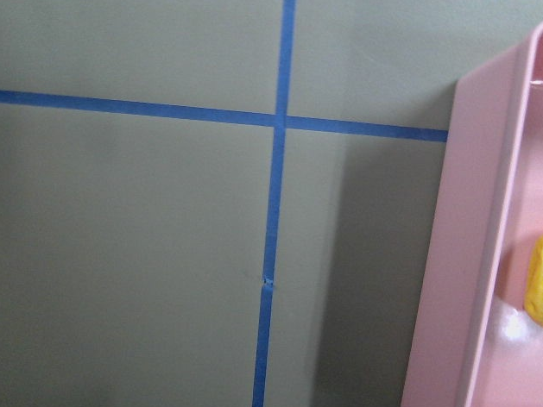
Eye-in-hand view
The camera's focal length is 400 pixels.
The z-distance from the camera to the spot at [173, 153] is 13 in.
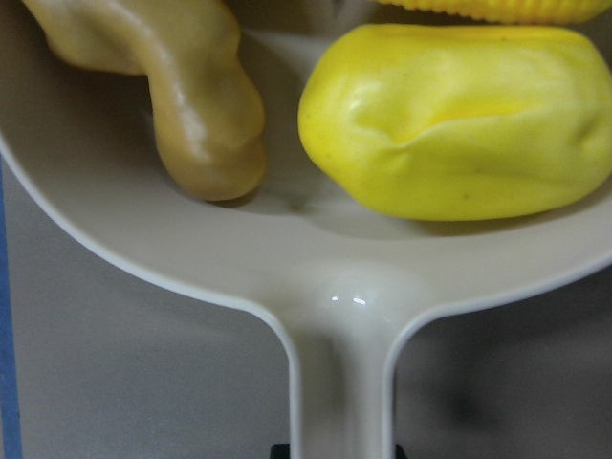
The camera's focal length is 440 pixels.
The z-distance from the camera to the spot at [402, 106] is 5 in.
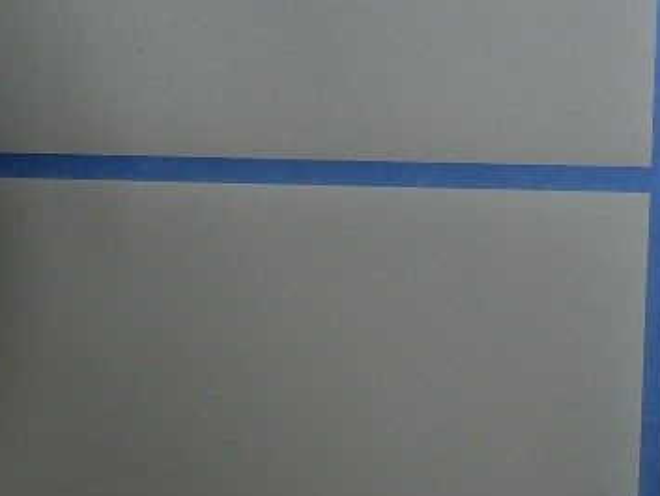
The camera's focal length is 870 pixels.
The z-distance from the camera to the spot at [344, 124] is 14 in.
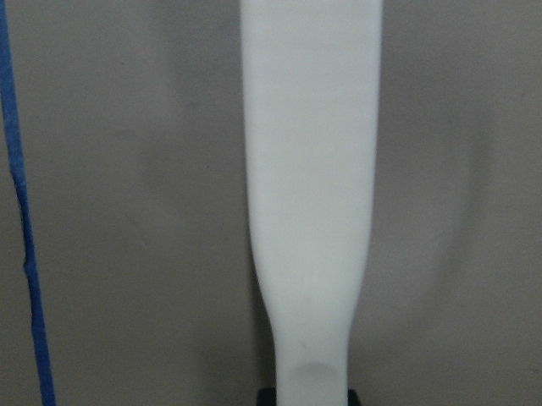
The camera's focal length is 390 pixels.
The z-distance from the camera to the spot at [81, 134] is 10 in.
